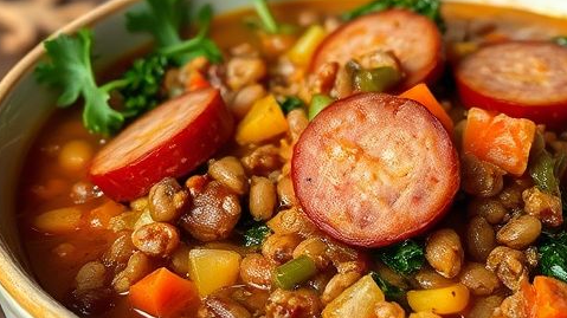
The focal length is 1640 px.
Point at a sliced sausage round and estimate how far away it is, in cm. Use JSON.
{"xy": [374, 169], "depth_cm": 33.6}
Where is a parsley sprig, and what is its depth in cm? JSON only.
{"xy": [139, 73], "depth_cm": 40.6}
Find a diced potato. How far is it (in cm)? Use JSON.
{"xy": [350, 313], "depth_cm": 32.8}
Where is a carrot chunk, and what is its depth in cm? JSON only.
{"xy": [552, 305], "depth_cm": 32.4}
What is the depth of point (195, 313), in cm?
33.8
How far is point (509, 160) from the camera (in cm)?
34.7
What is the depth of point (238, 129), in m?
0.382
